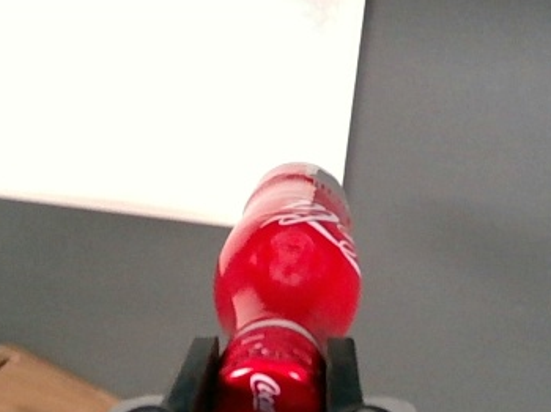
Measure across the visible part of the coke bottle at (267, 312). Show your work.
Actual size ≈ 4.2 cm
Opposite edges: (218, 312), (355, 312)
Size in pixels = 355 - 218 = 137 px
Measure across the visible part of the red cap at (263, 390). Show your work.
Actual size ≈ 2.3 cm
Opposite edges: (216, 390), (323, 390)
Size in pixels = 323 - 216 = 107 px
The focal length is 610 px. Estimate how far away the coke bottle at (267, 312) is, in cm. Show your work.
Distance = focal length × actual size / size in pixels = 610 × 4.2 / 137 = 18.7 cm
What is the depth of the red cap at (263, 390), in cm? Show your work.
Distance = focal length × actual size / size in pixels = 610 × 2.3 / 107 = 13.1 cm
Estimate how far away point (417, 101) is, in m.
0.524
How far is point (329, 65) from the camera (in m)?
0.521
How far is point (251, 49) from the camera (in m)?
0.522
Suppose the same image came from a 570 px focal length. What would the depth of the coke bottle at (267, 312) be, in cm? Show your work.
Distance = focal length × actual size / size in pixels = 570 × 4.2 / 137 = 17.5 cm
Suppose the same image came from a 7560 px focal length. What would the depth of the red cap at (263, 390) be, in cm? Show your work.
Distance = focal length × actual size / size in pixels = 7560 × 2.3 / 107 = 162.5 cm
